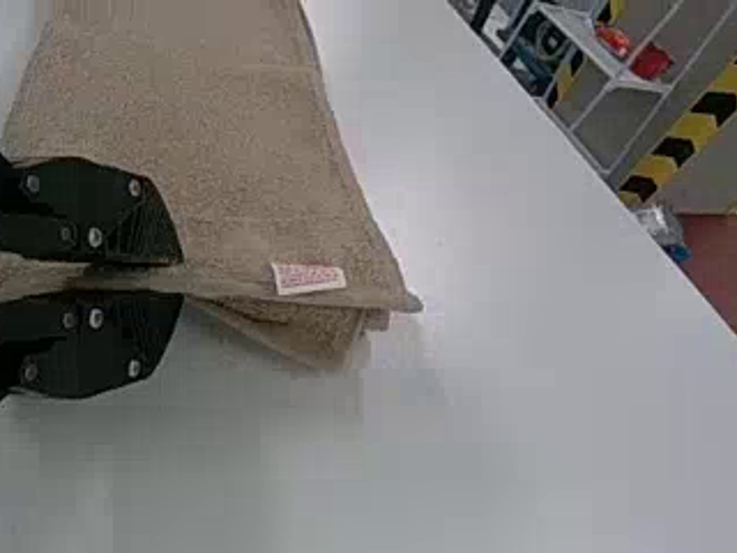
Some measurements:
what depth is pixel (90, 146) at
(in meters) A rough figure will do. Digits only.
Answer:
0.25
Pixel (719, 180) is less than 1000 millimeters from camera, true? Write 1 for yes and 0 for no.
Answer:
0
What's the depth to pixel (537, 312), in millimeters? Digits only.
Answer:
283
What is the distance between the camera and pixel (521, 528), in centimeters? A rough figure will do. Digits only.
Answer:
20
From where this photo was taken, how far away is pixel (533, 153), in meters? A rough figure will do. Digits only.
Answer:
0.40
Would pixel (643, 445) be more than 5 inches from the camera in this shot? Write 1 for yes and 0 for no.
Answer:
1
